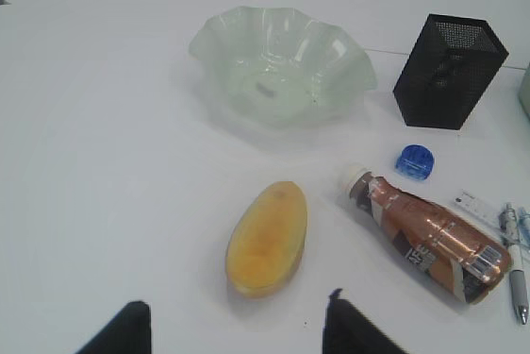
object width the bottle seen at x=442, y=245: 0.053 meters
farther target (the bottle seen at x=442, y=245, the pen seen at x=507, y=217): The pen
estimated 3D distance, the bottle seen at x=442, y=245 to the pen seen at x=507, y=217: 0.141 meters
